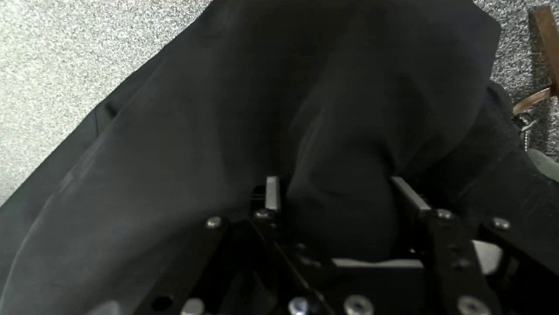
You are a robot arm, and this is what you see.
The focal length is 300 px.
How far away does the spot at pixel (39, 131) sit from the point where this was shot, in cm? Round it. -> Approx. 146 cm.
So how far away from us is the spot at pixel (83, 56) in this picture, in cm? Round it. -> Approx. 111 cm.
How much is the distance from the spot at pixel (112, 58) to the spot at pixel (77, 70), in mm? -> Approx. 215 mm.
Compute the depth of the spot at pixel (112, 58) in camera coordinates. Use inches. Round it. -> Approx. 42 in.
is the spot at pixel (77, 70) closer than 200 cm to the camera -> Yep.
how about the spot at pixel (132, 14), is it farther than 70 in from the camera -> Nope.
